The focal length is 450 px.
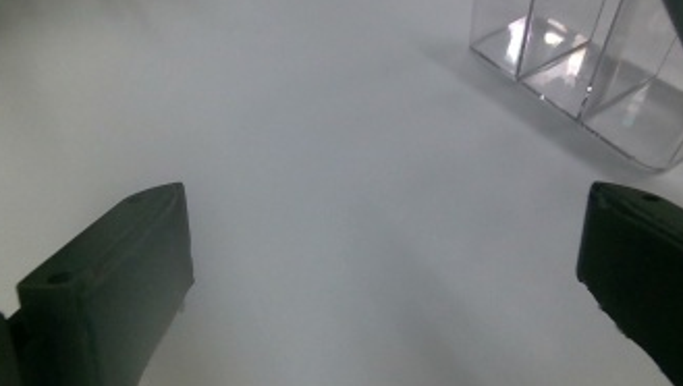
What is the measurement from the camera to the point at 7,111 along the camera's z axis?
291 mm

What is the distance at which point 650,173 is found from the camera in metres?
0.204

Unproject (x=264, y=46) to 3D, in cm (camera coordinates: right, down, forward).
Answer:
(-5.2, -9.9, 30.0)

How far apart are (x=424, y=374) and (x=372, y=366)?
0.019m

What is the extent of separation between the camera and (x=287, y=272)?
0.196 meters

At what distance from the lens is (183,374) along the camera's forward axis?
17.5 centimetres

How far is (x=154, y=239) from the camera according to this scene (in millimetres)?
75

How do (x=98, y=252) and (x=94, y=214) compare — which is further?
(x=94, y=214)

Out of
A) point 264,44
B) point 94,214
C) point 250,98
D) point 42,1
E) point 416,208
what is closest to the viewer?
point 416,208

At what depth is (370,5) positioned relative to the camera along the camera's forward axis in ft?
1.035

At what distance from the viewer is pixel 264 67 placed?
28.5 cm

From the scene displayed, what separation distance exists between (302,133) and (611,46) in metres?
0.151

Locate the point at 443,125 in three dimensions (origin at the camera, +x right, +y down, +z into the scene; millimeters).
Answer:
(54, -36, 237)

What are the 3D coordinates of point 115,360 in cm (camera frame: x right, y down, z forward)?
(-3.2, 2.4, 6.5)

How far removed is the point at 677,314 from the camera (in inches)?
2.88

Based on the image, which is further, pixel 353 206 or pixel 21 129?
pixel 21 129

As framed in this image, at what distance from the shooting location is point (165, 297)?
0.080 meters

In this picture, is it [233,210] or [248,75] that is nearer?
[233,210]

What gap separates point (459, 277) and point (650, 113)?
4.20 inches

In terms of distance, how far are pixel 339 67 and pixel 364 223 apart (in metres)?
0.116

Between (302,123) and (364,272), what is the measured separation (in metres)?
0.099

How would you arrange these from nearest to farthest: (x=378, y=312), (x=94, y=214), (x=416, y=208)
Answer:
1. (x=378, y=312)
2. (x=416, y=208)
3. (x=94, y=214)

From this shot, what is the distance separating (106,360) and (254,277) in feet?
0.441
